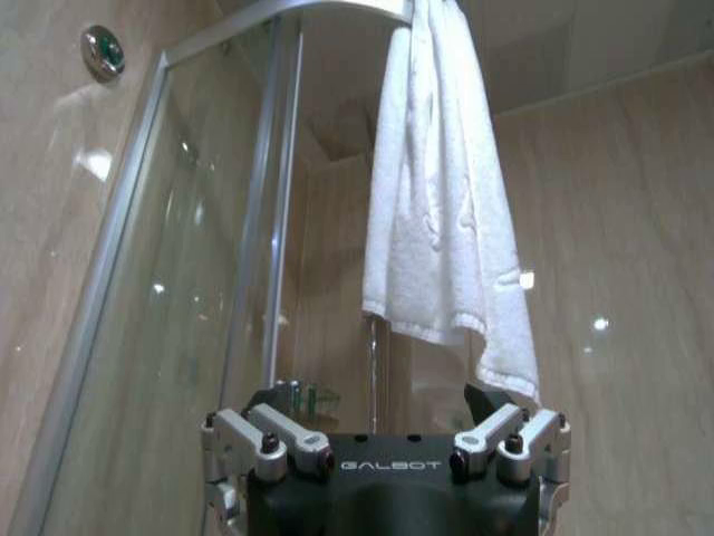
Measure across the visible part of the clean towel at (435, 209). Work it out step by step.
True span ~ 25.1 cm
Endpoints: (369, 221), (505, 197)
Span in pixels = sqrt((505 - 369)**2 + (221 - 197)**2) = 138 px
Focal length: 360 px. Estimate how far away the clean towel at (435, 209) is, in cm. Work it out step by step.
Depth = focal length * true span / span in pixels = 360 * 25.1 / 138 = 65.5 cm
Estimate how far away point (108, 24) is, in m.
0.894
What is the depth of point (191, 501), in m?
0.557
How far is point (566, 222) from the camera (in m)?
1.357
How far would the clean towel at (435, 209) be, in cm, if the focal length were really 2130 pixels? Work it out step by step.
Depth = focal length * true span / span in pixels = 2130 * 25.1 / 138 = 387.4 cm
